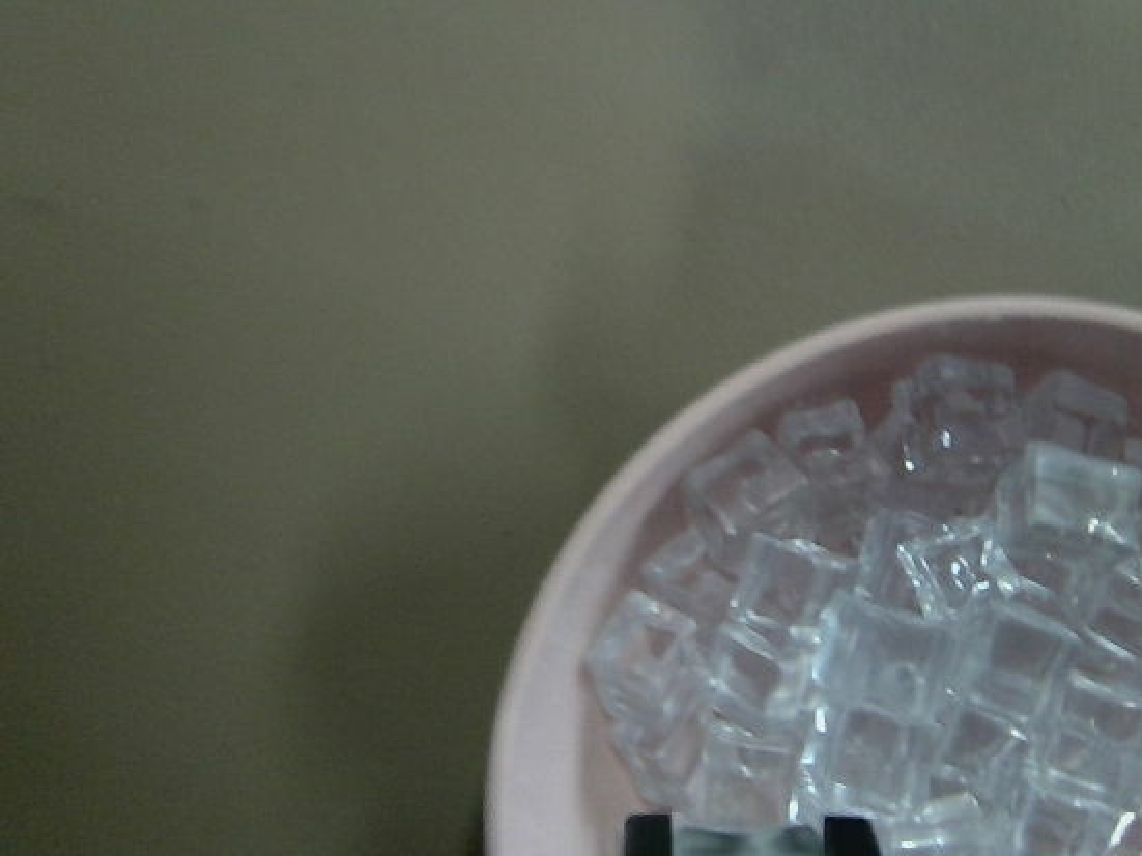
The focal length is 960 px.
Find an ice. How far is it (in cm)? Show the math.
Position in the image: (738, 492)
Edge pixels: (698, 534), (780, 452)
Span in the image = √((780 − 698)² + (534 − 452)²) = 116 px
Actual span ≈ 2.8 cm
Distance from the camera = focal length × actual span ÷ span in the image = 960 × 2.8 ÷ 116 = 23.2 cm
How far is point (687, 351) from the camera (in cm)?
28.1
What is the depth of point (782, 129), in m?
0.280
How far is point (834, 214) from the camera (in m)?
0.279
